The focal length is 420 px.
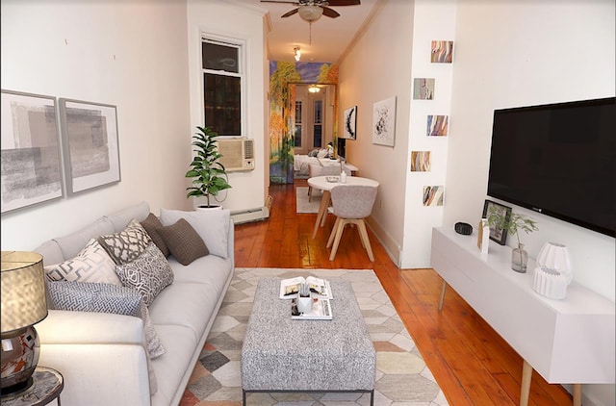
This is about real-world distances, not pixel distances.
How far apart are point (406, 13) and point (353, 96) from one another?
363 cm

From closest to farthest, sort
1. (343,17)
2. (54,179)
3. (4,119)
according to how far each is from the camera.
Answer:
1. (4,119)
2. (54,179)
3. (343,17)

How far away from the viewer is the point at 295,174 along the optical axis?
11.5 meters

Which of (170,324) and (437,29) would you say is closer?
(170,324)

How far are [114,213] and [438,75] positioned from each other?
311 cm

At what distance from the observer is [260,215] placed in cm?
636

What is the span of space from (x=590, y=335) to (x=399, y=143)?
2.90m

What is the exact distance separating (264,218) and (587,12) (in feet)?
16.2

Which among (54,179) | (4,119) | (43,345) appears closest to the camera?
(43,345)

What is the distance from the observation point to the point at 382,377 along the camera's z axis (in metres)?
2.37

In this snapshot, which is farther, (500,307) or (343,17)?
(343,17)

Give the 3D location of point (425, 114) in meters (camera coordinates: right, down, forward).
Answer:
(1.14, -0.86, 4.02)

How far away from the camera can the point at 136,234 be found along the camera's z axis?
2.65m

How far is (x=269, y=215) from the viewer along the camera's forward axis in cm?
687

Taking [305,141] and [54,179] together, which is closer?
[54,179]

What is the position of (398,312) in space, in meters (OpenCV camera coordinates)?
(0.71, 0.86, 3.26)

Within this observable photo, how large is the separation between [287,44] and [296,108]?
5118mm

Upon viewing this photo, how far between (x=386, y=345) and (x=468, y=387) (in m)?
0.56

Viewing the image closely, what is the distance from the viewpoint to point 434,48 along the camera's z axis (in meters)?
3.90

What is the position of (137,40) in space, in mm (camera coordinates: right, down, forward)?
(-1446, -1372, 3525)

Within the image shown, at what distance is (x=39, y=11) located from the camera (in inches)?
84.7

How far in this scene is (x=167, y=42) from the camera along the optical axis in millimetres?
4449

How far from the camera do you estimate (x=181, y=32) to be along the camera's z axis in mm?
5012
